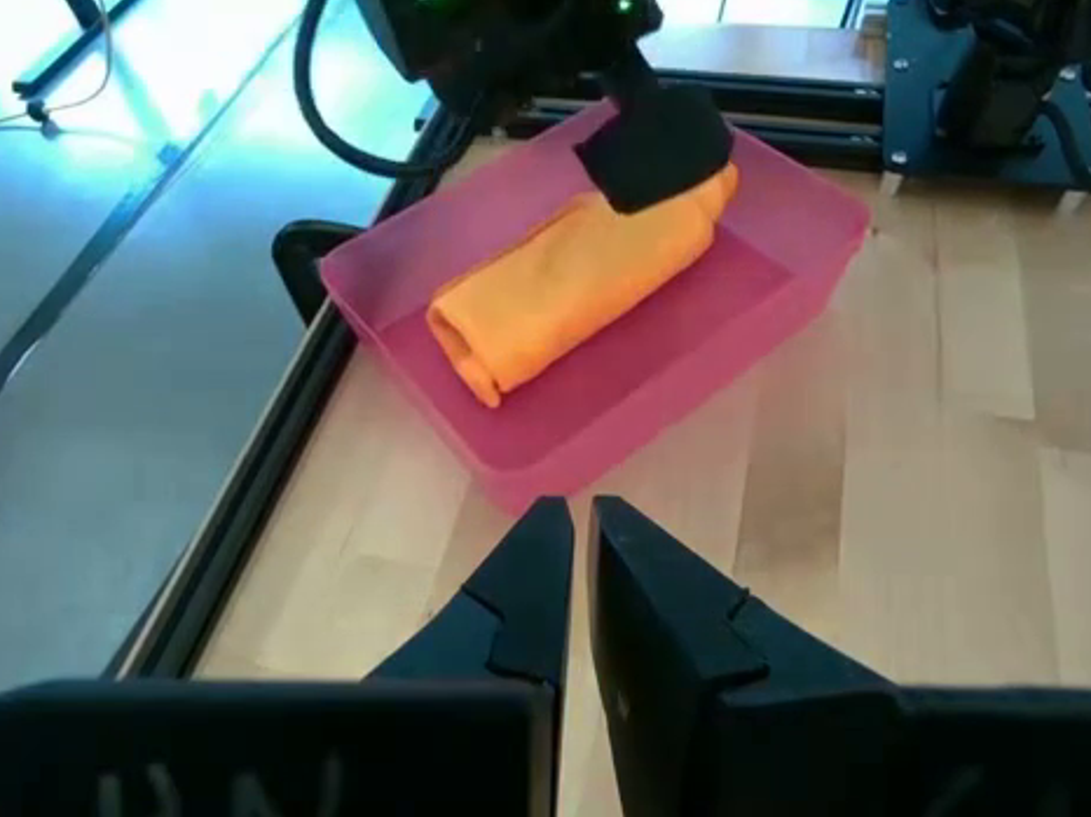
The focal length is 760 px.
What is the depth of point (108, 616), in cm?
131.5
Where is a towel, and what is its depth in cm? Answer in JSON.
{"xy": [511, 317], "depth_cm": 40.6}
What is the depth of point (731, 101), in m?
0.554
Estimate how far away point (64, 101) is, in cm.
234.4
